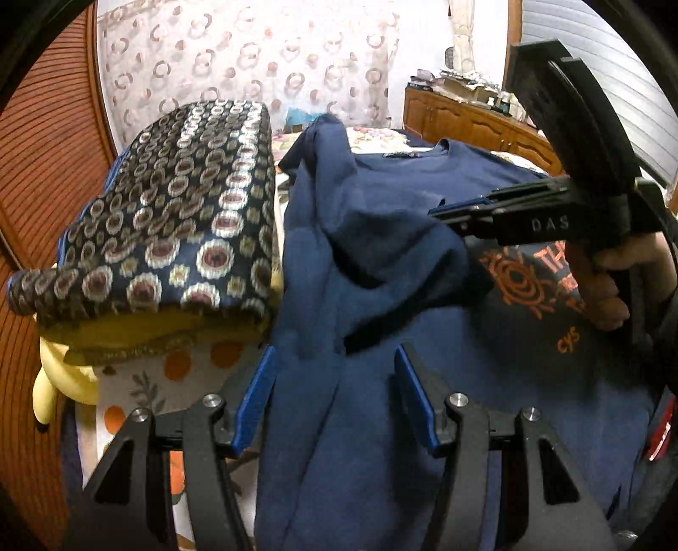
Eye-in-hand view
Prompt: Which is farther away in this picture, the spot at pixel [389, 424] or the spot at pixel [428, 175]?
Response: The spot at pixel [428, 175]

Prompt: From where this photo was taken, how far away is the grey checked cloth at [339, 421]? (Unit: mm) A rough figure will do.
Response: I don't see the grey checked cloth anywhere in the frame.

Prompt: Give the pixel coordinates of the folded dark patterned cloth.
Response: [178, 221]

